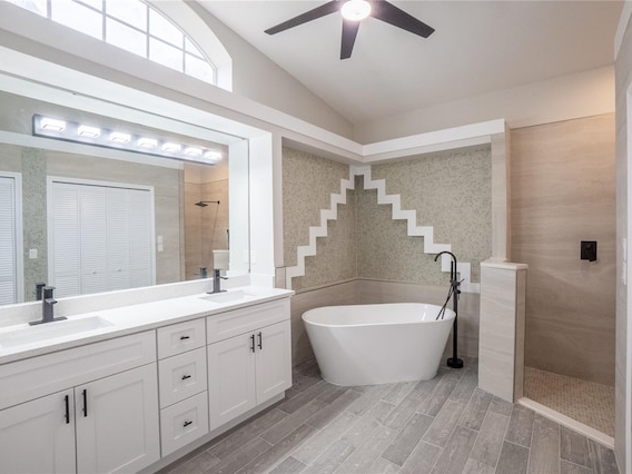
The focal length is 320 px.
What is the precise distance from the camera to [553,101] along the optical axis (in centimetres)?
286

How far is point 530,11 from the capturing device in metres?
2.23

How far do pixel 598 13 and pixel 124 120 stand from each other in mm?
3378

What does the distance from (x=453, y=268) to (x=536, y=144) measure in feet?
4.62

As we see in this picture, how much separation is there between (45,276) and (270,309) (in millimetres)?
1391

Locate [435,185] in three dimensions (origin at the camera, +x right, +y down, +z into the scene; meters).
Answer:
(1.33, -0.58, 3.54)

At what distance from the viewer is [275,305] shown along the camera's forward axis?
2514 mm

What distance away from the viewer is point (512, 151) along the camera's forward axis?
3095mm

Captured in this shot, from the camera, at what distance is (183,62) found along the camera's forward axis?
8.60 ft

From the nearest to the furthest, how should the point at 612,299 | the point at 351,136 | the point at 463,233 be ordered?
the point at 612,299, the point at 463,233, the point at 351,136

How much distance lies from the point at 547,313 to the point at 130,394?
3392 mm

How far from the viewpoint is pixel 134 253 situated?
232cm

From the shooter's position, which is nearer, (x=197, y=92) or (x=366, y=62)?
(x=197, y=92)

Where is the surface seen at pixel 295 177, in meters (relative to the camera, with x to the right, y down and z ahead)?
(-0.21, -0.61, 3.31)

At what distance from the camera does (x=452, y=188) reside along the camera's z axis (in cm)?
343

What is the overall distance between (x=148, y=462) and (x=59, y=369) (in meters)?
0.72

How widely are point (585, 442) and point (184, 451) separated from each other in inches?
98.6

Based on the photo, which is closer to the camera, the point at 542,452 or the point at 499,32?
the point at 542,452

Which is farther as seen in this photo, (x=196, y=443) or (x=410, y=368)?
(x=410, y=368)

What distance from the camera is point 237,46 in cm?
276

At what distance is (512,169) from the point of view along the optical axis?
311cm

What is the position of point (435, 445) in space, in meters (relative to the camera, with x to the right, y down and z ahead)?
(0.76, 1.32, 2.01)

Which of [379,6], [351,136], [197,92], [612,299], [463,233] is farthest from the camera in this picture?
[351,136]
